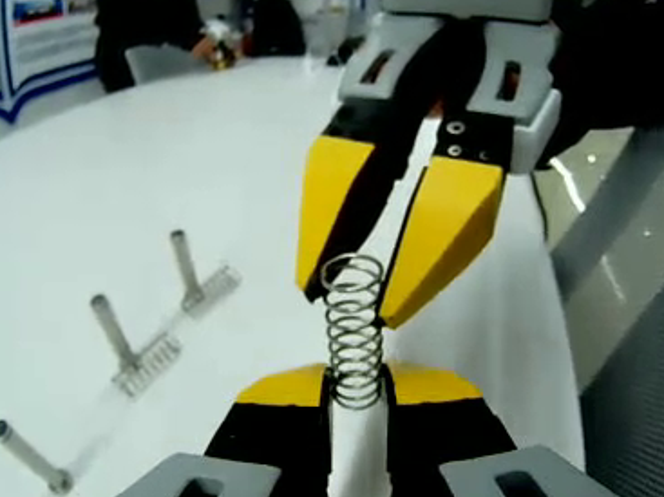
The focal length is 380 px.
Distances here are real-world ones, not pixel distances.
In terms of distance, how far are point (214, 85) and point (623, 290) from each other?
1104 millimetres

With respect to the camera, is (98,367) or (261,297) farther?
(261,297)

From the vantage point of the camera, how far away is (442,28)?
0.136 m

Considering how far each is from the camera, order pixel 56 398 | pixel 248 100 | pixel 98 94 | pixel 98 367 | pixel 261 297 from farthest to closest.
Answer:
1. pixel 98 94
2. pixel 248 100
3. pixel 261 297
4. pixel 98 367
5. pixel 56 398

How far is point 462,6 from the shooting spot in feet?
0.414

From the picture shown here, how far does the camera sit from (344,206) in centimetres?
10.5

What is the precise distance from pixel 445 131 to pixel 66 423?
256 mm

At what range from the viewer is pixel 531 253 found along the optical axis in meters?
0.316

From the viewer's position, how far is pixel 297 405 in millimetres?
87

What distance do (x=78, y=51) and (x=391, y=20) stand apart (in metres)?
2.528

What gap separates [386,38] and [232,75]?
4.028 ft

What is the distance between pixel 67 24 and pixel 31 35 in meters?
0.274

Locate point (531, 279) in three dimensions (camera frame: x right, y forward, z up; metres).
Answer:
(0.163, 0.288, -0.030)

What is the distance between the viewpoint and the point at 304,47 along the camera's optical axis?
6.917 ft

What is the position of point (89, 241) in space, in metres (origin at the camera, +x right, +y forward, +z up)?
(-0.251, 0.342, -0.002)

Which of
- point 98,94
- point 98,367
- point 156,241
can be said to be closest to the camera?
point 98,367

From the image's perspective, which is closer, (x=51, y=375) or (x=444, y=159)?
(x=444, y=159)

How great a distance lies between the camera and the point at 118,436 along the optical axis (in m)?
0.179

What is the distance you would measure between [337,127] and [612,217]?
0.899 ft

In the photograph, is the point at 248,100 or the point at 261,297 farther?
the point at 248,100

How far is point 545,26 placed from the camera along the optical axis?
0.118m

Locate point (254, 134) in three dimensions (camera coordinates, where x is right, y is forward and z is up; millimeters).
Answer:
(-132, 614, 188)

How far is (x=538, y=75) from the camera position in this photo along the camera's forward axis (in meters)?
0.107
